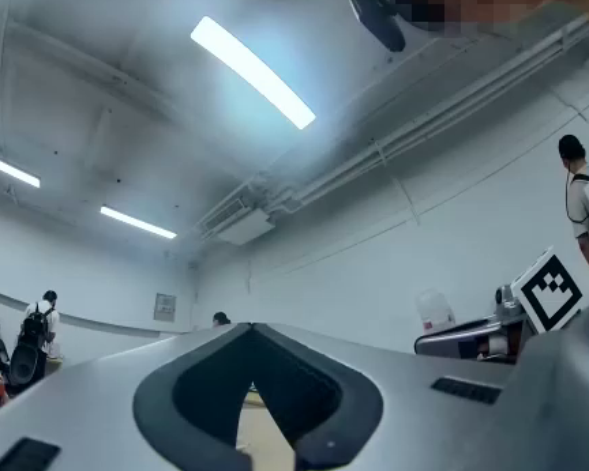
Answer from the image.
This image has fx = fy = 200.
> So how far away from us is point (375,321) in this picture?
~220.9 cm
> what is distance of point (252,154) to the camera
~269.2 cm
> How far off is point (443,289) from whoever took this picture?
~189.9 cm
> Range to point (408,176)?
~245.0 cm
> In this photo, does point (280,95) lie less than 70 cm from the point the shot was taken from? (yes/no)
no
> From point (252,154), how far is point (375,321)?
~261.6 cm
